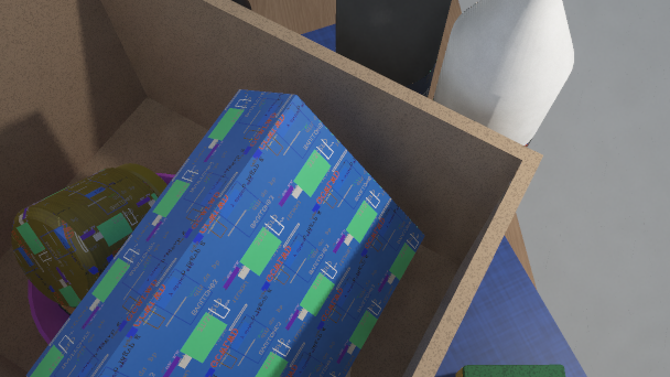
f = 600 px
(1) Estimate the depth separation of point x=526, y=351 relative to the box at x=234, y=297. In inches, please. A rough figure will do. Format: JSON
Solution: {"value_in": 7}
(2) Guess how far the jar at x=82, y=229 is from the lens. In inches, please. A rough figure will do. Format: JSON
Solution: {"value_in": 17}
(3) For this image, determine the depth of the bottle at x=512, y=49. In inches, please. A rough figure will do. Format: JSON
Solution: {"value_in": 15}
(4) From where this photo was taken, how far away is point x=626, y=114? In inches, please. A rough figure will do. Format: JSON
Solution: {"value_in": 58}
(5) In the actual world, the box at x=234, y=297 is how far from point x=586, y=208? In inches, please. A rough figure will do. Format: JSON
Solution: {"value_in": 46}
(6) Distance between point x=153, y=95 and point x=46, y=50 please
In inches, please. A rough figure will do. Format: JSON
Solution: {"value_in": 6}
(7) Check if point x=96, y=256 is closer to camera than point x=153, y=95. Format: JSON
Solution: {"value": true}
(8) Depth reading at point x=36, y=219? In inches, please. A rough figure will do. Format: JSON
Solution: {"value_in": 17}
